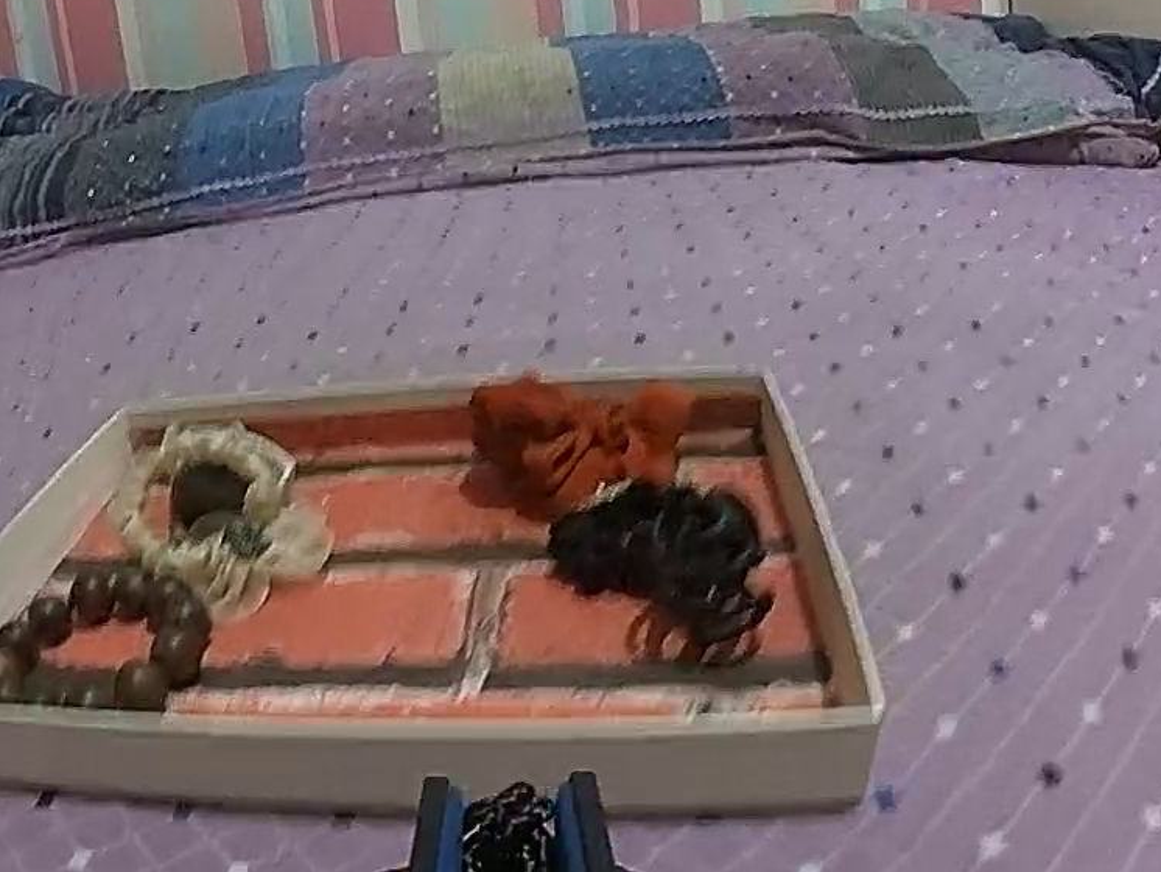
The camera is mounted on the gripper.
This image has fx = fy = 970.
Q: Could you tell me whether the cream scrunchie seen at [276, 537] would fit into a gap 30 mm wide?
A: no
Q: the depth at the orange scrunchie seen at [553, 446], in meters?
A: It's roughly 0.391 m from the lens.
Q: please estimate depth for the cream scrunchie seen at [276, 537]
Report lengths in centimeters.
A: About 38.3 cm from the camera.
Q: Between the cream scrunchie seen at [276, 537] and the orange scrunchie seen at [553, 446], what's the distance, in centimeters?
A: Around 11.9 cm.
